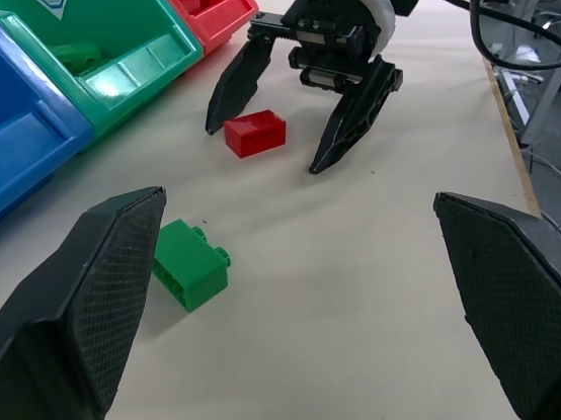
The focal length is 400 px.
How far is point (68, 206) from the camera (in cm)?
19.3
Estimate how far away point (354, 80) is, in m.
0.24
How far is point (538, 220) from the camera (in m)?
0.07
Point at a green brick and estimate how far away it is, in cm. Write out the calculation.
Location: (190, 267)
Edge pixels: (164, 284), (208, 245)
Span in the image = sqrt((208 - 164)^2 + (284 - 245)^2) = 59 px
Real span: about 2.3 cm
Distance = focal length * real span / span in the image = 400 * 2.3 / 59 = 15.6 cm
